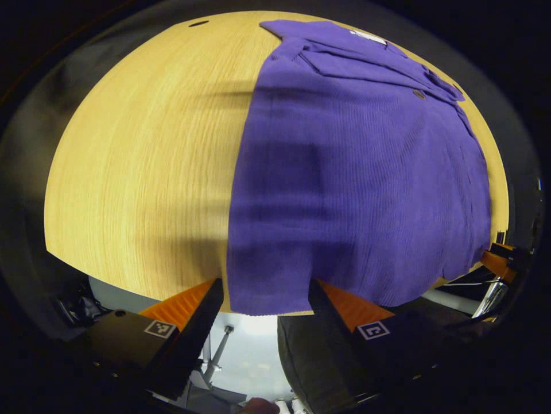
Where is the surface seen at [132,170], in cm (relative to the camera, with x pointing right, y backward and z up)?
(-15.9, -15.7, 4.8)

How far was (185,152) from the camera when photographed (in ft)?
0.52

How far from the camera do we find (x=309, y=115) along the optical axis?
0.16 meters

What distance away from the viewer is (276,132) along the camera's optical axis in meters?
0.16

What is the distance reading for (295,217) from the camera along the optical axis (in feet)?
0.53

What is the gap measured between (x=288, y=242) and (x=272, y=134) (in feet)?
0.38

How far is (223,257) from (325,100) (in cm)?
21.4

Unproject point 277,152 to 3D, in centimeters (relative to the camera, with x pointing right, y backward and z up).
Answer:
(0.2, -16.3, 5.8)

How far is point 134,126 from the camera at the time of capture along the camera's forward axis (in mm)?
156

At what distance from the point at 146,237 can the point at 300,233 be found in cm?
16.0

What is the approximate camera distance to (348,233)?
16.3 cm

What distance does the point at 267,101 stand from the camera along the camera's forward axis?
164 millimetres

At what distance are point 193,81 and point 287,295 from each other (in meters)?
0.30

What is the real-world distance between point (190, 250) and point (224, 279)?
46mm

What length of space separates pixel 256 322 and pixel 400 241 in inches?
44.61

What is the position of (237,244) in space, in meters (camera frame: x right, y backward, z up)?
(-0.034, -0.161, -0.038)

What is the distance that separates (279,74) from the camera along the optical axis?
163 mm

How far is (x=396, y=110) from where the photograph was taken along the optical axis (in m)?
0.17
